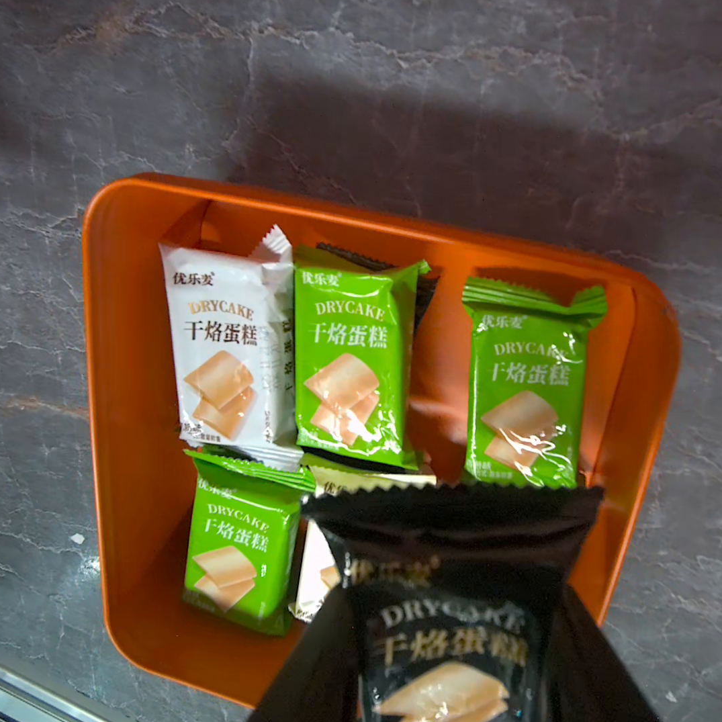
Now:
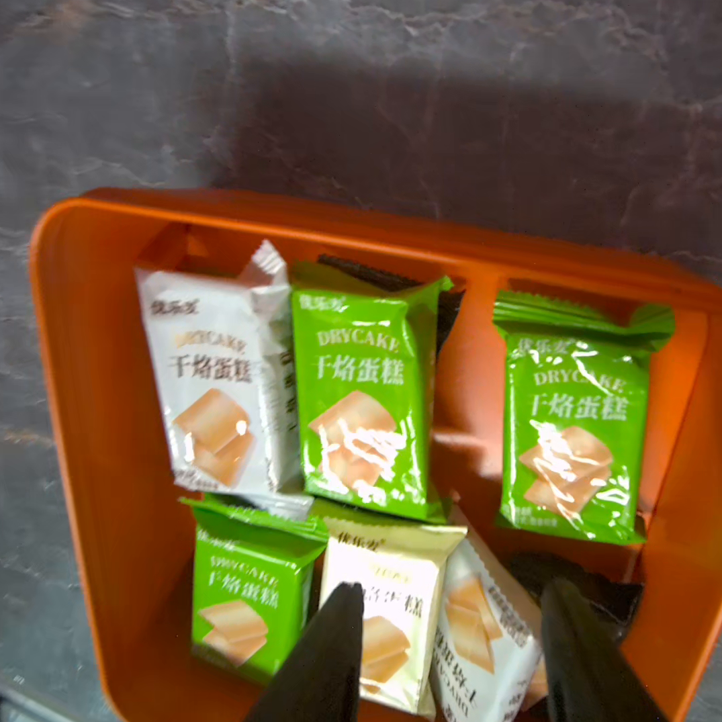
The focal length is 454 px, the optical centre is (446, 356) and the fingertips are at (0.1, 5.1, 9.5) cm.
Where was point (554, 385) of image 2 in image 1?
[510, 355]
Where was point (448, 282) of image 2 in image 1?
[426, 266]
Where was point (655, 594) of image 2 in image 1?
[589, 533]
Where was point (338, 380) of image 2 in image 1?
[331, 344]
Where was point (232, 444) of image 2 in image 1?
[235, 401]
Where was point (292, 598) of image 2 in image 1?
[280, 543]
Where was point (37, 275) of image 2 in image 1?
[87, 244]
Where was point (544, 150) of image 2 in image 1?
[507, 164]
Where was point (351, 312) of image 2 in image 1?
[345, 286]
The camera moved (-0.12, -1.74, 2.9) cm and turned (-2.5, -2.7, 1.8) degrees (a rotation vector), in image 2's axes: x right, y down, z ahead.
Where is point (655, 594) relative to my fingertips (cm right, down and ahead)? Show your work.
Same point in image 1: (589, 533)
Lens distortion: small
Corrected for the turn = (589, 533) rotated by (2.5, 2.7, -1.8) degrees = (616, 508)
Disparity in y = 508 - 594 = -86 px
Pixels from centre = 508 - 356 = 152 px
Depth = (focal length · move down - pixels from centre · move ahead) / disparity = (454 · (-1.74) - 152 · 2.9) / (-86) = (-789.96 - 440.8) / (-86) = -1230.76 / (-86) = 14.3 cm
Right of the camera ≈ 6.6 cm
Down from the camera ≈ 7.0 cm
Offset = (right, down, depth) - fingertips = (6.6, 7.0, 14.3) - (0.1, 5.1, 9.5) = (6.5, 1.9, 4.8) cm
Between the fingers? no
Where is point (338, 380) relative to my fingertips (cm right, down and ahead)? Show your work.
Same point in image 1: (331, 344)
Lens distortion: small
Corrected for the turn = (331, 344) rotated by (2.5, 2.7, -1.8) degrees = (353, 328)
Disparity in y = 328 - 380 = -52 px
Pixels from centre = 328 - 356 = -28 px
Depth = (focal length · move down - pixels from centre · move ahead) / disparity = (454 · (-1.74) - (-28) · 2.9) / (-52) = (-789.96 - (-81.2)) / (-52) = -708.76 / (-52) = 13.6 cm
Right of the camera = (x - centre x) · depth / focal length = (338 - 446) · 13.6 / 454 = -3.2 cm
Down from the camera = (y - centre y) · depth / focal length = (380 - 356) · 13.6 / 454 = 0.7 cm
Offset = (right, down, depth) - fingertips = (-3.2, 0.7, 13.6) - (0.1, 5.1, 9.5) = (-3.3, -4.4, 4.1) cm
Between the fingers? no
